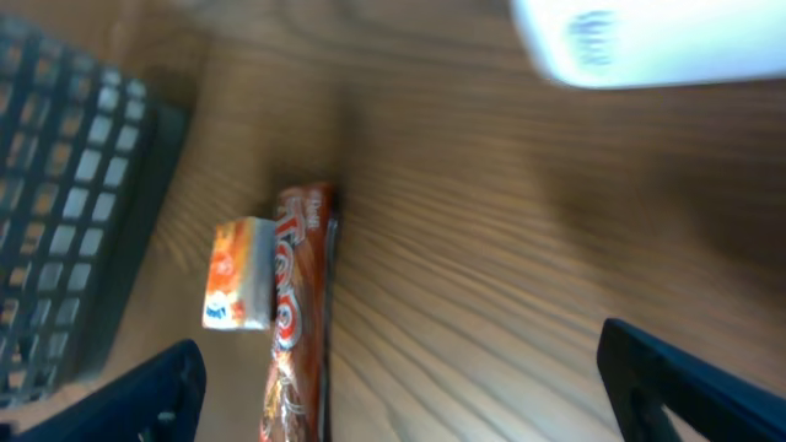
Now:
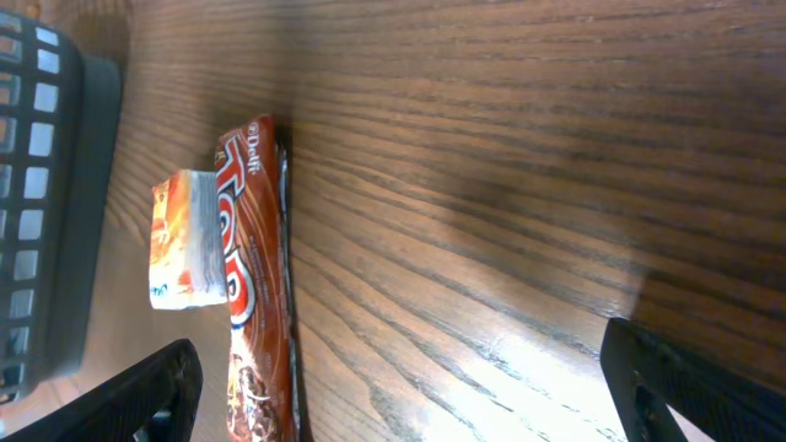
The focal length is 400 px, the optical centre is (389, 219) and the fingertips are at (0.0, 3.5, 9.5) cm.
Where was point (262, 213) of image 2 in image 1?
[315, 261]
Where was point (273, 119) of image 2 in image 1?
[331, 189]
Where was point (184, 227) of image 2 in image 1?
[245, 263]
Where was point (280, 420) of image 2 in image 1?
[309, 430]
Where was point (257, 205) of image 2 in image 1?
[312, 255]
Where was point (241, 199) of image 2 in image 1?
[299, 248]
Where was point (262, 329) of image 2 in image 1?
[304, 354]
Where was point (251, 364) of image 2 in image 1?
[293, 381]
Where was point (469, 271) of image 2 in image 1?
[480, 324]
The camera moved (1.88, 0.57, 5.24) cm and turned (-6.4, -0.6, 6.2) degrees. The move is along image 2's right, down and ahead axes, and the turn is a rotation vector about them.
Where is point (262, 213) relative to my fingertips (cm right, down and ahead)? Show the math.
In image 1: (315, 261)
Lens distortion: small
Without the rotation = (315, 261) rotated by (6.4, 0.6, -6.2) degrees = (322, 224)
Disparity in x = 322 - 262 = 60 px
Pixels from centre = 322 - 389 = -67 px
Depth = (focal length · move right - pixels from centre · move ahead) / disparity = (400 · 1.88 - (-67) · 5.24) / 60 = (752 - (-351.08)) / 60 = 1103.08 / 60 = 18.4 cm
Right of the camera = (x - centre x) · depth / focal length = (262 - 389) · 18.4 / 400 = -5.8 cm
Down from the camera = (y - centre y) · depth / focal length = (213 - 219) · 18.4 / 400 = -0.3 cm
Offset = (right, down, depth) - fingertips = (-5.8, -0.3, 18.4) - (0.0, 3.5, 9.5) = (-5.8, -3.8, 8.9) cm
Between the fingers? no
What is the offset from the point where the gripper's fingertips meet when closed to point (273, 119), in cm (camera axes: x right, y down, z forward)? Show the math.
In image 1: (331, 189)
Lens distortion: small
Without the rotation = (331, 189) rotated by (6.4, 0.6, -6.2) degrees = (329, 150)
Disparity in x = 329 - 273 = 56 px
Pixels from centre = 329 - 389 = -60 px
Depth = (focal length · move right - pixels from centre · move ahead) / disparity = (400 · 1.88 - (-60) · 5.24) / 56 = (752 - (-314.4)) / 56 = 1066.4 / 56 = 19.0 cm
Right of the camera = (x - centre x) · depth / focal length = (273 - 389) · 19.0 / 400 = -5.5 cm
Down from the camera = (y - centre y) · depth / focal length = (119 - 219) · 19.0 / 400 = -4.8 cm
Offset = (right, down, depth) - fingertips = (-5.5, -4.8, 19.0) - (0.0, 3.5, 9.5) = (-5.5, -8.3, 9.5) cm
Between the fingers? no
